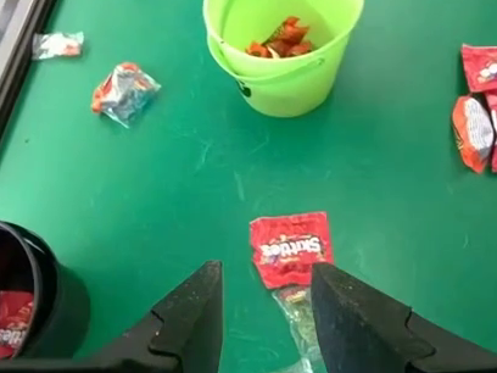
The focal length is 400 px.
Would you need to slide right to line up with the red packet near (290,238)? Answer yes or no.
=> yes
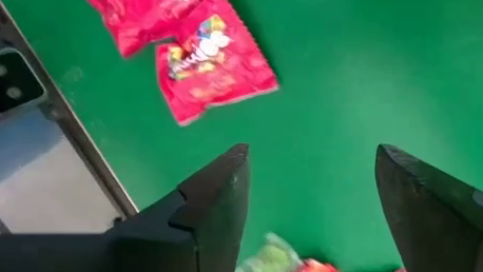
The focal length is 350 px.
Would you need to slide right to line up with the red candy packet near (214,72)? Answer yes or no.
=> no
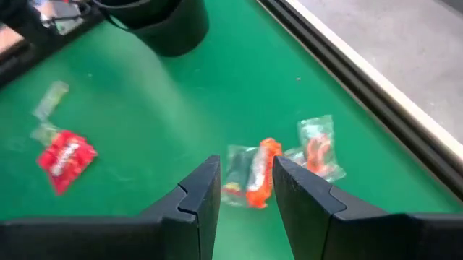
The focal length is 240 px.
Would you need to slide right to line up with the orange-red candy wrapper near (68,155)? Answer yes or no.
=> no
